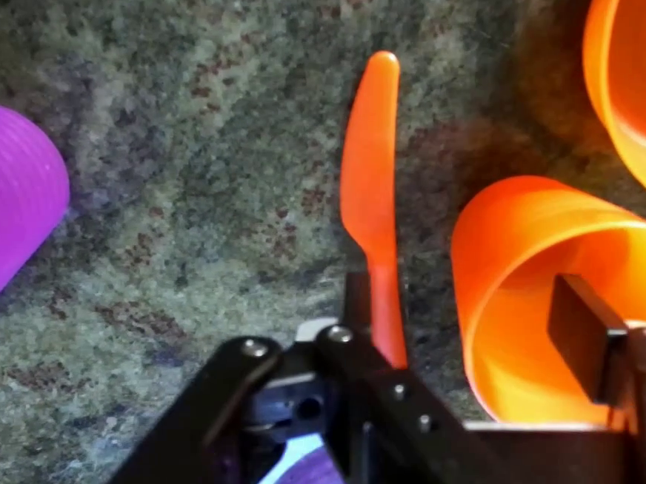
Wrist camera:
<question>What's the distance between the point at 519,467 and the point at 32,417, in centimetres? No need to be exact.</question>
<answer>Approx. 27 centimetres.</answer>
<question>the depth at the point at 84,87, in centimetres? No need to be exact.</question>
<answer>Approx. 22 centimetres.</answer>
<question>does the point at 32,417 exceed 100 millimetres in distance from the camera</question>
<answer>Yes.</answer>
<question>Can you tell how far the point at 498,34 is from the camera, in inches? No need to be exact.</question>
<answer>Approx. 8 inches.</answer>
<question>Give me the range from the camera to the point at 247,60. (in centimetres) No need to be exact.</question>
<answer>Approx. 21 centimetres.</answer>
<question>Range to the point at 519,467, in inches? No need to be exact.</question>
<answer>Approx. 3 inches.</answer>
